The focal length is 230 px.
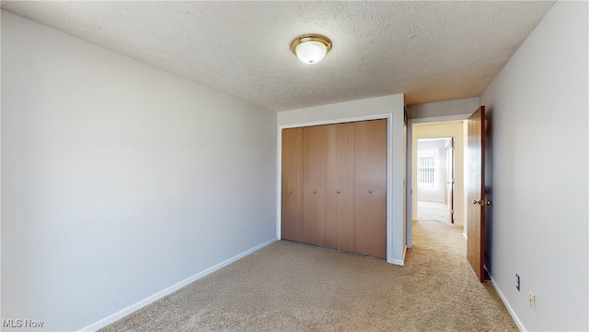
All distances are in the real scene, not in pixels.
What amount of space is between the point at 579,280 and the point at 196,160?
3.09m

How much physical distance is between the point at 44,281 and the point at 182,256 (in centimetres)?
109

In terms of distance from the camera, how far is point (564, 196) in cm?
133

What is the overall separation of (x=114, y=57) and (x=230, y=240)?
2358 millimetres

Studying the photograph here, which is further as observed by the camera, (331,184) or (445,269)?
(331,184)

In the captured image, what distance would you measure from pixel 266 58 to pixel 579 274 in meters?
2.48

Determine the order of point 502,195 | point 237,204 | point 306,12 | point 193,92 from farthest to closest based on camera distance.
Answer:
point 237,204 → point 193,92 → point 502,195 → point 306,12

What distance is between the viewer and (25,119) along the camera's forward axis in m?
1.55

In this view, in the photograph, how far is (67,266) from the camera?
1.73 meters

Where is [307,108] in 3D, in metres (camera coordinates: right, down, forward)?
(0.22, -0.95, 3.88)

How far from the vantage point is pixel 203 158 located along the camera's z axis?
2.80m

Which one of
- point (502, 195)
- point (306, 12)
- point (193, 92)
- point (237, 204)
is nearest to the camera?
point (306, 12)

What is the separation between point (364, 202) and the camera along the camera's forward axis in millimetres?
3422

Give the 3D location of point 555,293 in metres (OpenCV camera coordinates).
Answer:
(1.57, 0.77, 1.41)

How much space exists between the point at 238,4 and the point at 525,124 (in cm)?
224

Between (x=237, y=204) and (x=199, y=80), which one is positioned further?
(x=237, y=204)

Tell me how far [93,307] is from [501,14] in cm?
360

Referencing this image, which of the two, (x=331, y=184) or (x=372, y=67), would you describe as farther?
(x=331, y=184)

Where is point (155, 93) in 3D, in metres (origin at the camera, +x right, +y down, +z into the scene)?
(-1.38, -0.71, 2.31)

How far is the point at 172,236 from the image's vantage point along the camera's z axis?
8.09ft

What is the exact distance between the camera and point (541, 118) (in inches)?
61.9

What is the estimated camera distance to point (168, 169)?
2430 mm

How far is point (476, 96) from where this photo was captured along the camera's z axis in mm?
3197
